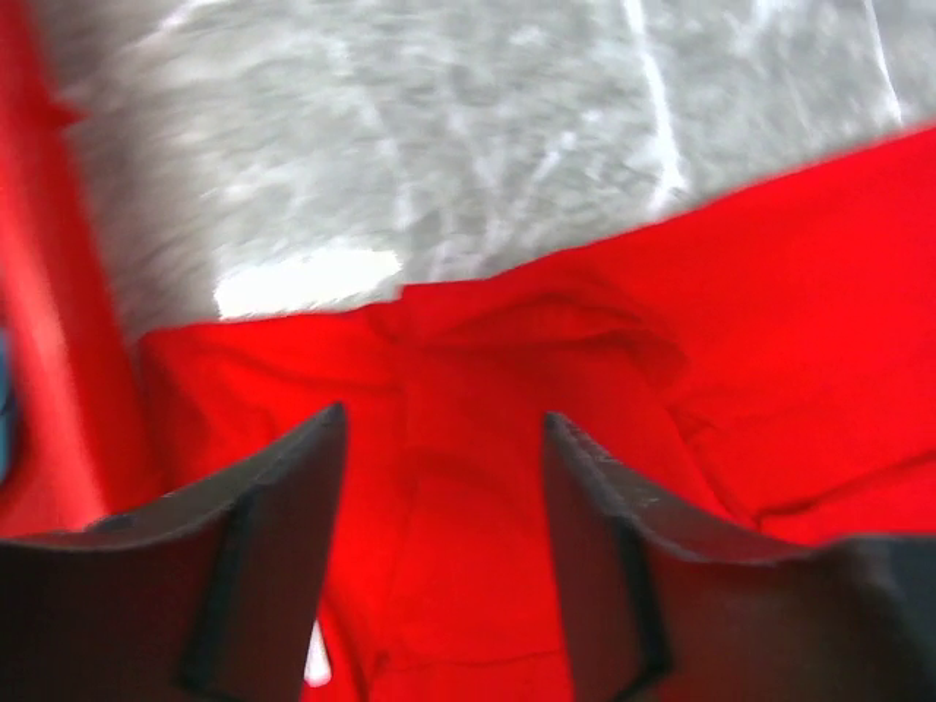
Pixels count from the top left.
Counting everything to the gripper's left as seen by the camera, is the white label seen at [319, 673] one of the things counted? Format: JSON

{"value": "yes"}

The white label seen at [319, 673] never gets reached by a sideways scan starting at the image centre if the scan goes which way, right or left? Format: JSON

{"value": "right"}

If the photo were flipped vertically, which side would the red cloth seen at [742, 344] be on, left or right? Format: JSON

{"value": "right"}

